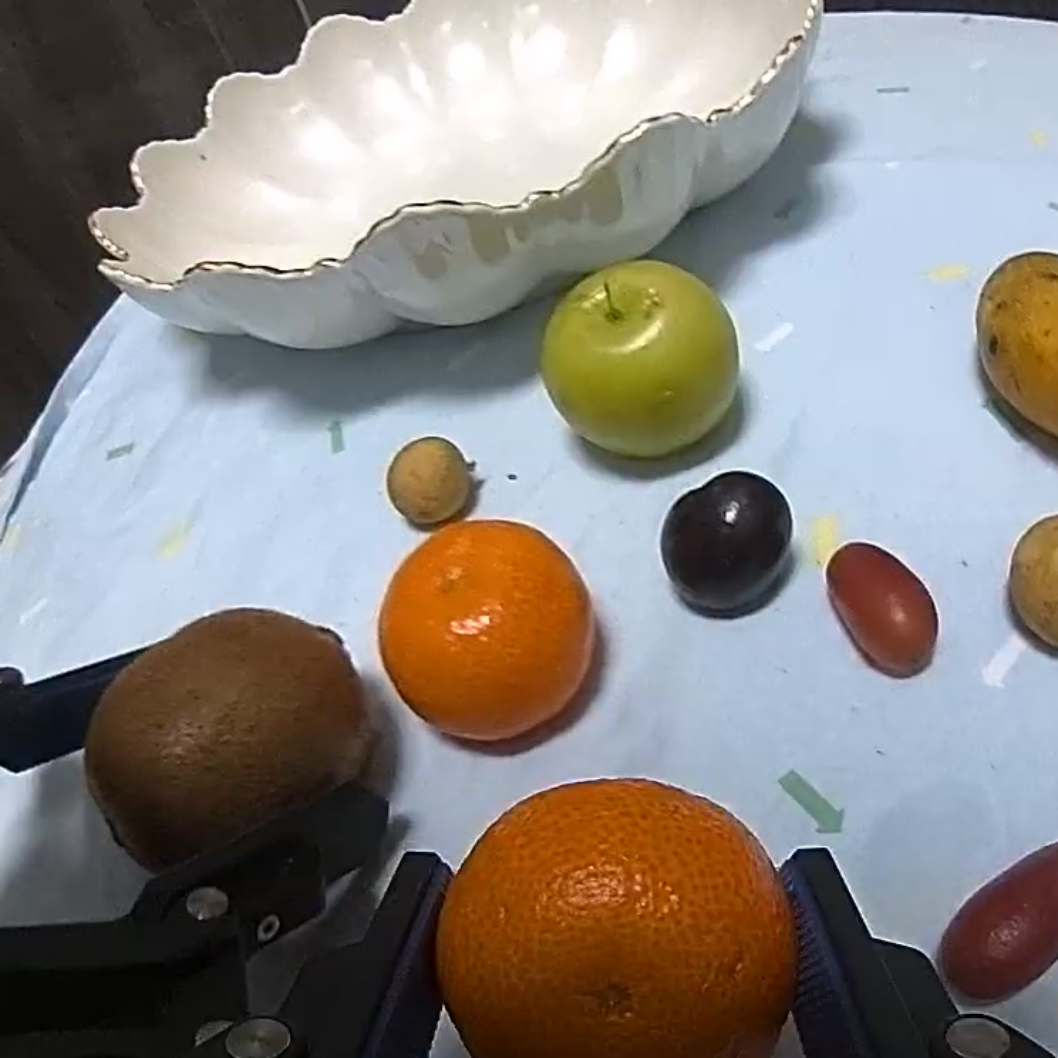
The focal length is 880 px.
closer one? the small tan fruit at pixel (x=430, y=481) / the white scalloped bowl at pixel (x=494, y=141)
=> The small tan fruit.
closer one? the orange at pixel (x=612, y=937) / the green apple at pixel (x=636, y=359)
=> The orange.
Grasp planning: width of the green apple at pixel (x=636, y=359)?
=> Around 4.6 cm.
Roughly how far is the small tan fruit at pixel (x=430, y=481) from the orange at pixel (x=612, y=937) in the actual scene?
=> Around 14.9 cm.
